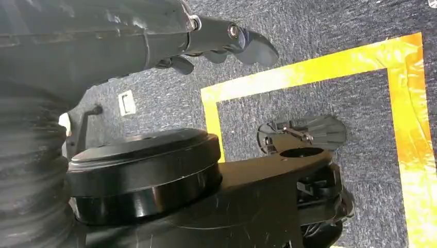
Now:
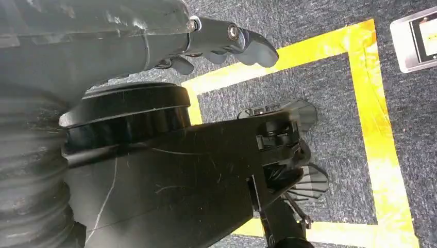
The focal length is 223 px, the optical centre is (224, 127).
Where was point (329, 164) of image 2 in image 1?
[356, 187]
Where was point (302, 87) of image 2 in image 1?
[331, 103]
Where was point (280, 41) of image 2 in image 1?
[309, 51]
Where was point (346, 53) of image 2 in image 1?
[385, 70]
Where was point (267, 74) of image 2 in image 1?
[292, 86]
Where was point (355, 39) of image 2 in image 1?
[397, 54]
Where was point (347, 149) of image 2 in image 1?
[378, 173]
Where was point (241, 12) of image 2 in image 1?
[268, 19]
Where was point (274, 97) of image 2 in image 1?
[299, 111]
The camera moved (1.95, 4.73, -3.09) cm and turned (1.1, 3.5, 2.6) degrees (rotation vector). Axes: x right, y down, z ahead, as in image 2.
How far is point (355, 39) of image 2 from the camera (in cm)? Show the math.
Same point in image 1: (397, 54)
Lens distortion: small
With the camera's turn undone = (397, 54) rotated by (-1.1, -3.5, -2.6) degrees = (372, 55)
Shift in x = 372 - 355 = 17 px
Pixels from centre = 372 - 224 = 148 px
Depth = (focal length * move right - pixels from centre * move ahead) / shift = (223 * 1.95 - 148 * (-3.09)) / 17 = (434.85 - (-457.32)) / 17 = 892.17 / 17 = 52.5 cm
